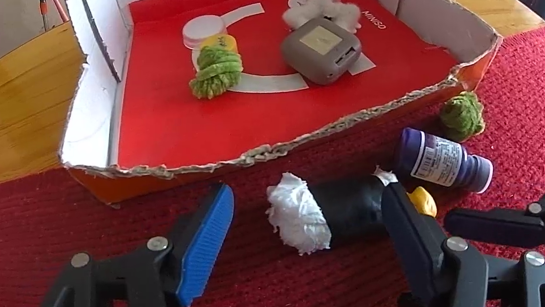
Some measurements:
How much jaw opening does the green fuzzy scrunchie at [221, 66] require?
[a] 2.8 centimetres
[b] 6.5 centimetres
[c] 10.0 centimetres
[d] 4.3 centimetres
a

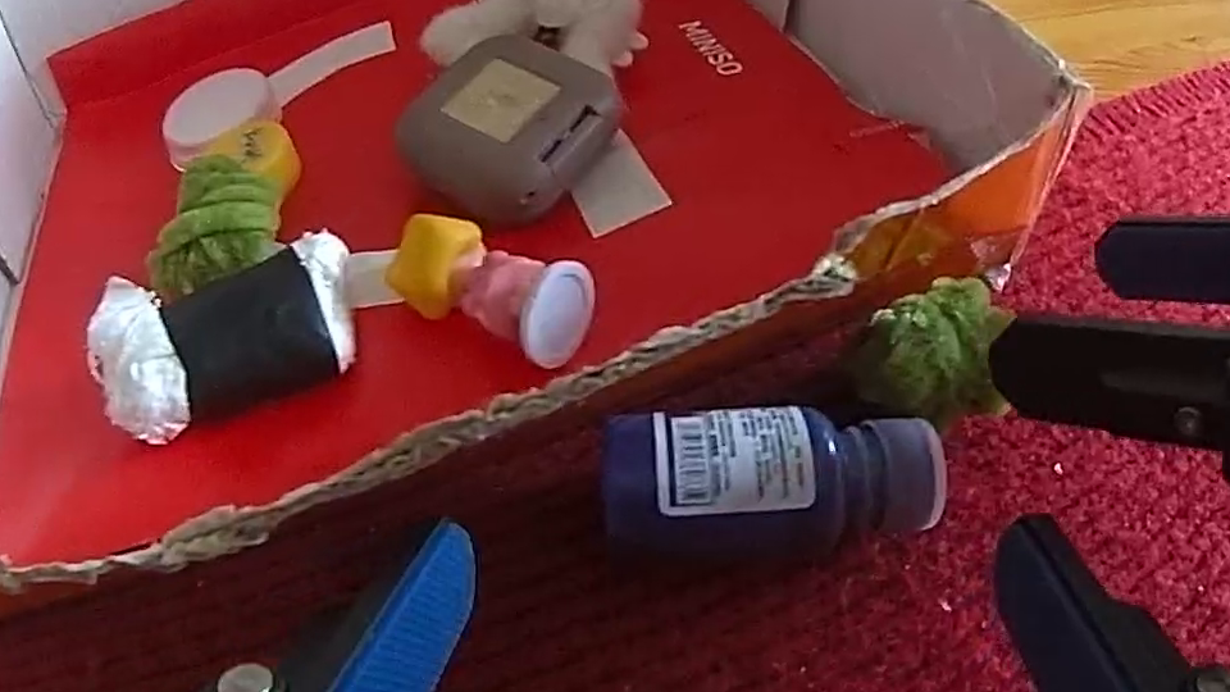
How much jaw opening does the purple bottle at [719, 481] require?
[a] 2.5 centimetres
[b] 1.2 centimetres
a

